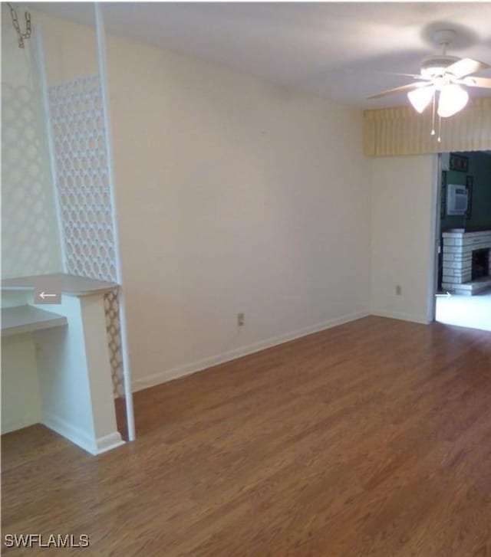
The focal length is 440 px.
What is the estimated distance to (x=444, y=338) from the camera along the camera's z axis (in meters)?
4.44

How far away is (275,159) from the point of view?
161 inches

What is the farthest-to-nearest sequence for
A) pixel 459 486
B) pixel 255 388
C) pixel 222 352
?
pixel 222 352 > pixel 255 388 > pixel 459 486

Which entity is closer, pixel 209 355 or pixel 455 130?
pixel 209 355

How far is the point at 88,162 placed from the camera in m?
2.62

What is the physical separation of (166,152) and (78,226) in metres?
0.92

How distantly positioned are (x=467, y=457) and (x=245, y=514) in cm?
123

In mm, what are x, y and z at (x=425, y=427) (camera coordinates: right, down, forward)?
(1082, 895, 2660)

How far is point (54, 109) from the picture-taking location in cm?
269

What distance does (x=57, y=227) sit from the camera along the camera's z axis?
2.83m

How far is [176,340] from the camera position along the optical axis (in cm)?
351

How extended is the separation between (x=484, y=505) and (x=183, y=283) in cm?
239

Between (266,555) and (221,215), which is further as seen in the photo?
(221,215)

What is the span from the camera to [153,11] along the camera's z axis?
8.16ft

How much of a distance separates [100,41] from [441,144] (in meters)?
3.65

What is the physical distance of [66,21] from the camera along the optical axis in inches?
107

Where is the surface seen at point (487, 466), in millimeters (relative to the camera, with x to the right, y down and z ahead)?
(1231, 960, 2250)

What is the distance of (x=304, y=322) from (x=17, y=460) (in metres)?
2.96

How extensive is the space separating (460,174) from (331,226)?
372cm

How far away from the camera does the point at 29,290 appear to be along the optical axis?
2.57 metres

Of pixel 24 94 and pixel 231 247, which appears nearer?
pixel 24 94

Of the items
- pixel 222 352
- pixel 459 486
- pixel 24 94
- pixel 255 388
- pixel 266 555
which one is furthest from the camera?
pixel 222 352

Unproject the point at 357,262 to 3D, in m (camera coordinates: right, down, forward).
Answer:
(1.34, -0.19, 5.27)
